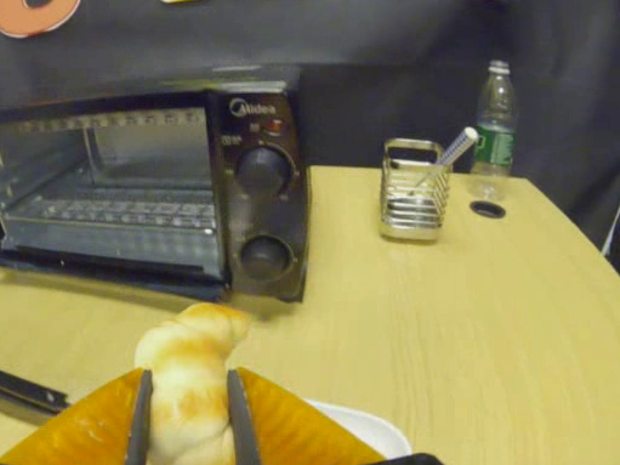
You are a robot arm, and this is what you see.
[request] How do the bottle at <495, 111> and the wooden table at <499, 359> compare, which is closer to the camera?
[reply] wooden table
[request] Figure out whether the white plate at <376, 431> or the bread at <189, 384> is nearer the camera.
[reply] bread
[request] For point <94, 352> and point <382, 261>, whose distance to the camera is larger?
[reply] point <382, 261>
[request] If I'm looking through this camera, how far away is point <425, 120> in metres?
[reply] 0.710
[request] Which is closer to where the photo was taken from, point <328, 440> or point <85, 447>?
[reply] point <85, 447>
[request] Tell me the distance from the camera to point <460, 221>. I need it in metres.
[reply] 0.492
[request] Depth of point <16, 321> from the viewer in metres?
[reply] 0.273
